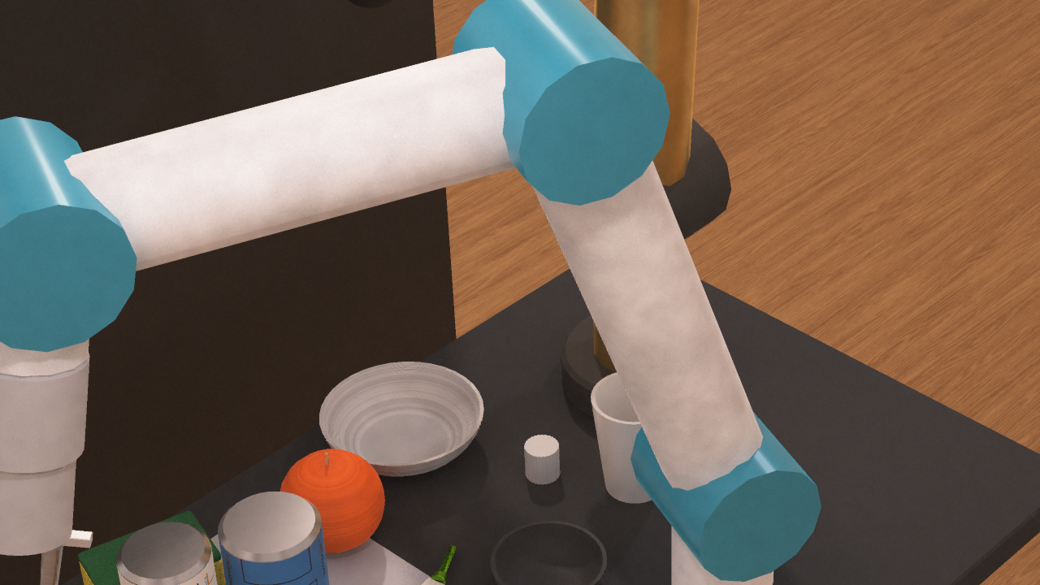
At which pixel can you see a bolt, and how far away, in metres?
[444, 566], 1.642 metres

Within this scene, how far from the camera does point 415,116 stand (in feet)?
3.841

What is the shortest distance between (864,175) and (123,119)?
174.7 centimetres

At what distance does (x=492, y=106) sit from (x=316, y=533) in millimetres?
466

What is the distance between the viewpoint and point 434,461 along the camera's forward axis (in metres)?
1.706

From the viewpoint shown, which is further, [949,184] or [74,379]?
[949,184]

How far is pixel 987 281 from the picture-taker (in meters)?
3.122

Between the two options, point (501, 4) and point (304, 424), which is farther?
point (304, 424)

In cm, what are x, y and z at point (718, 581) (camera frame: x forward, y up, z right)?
(145.3, -19.4, 13.4)

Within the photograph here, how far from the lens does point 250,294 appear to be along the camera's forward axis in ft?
6.734

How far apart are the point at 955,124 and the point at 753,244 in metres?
0.476

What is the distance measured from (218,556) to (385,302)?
61.4 centimetres

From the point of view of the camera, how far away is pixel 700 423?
135.7cm

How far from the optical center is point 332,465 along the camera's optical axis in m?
1.640

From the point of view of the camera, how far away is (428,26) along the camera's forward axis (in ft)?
6.830

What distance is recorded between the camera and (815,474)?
1.727 m

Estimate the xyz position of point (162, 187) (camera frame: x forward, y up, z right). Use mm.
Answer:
(1153, 56, -191)

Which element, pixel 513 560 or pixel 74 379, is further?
pixel 513 560
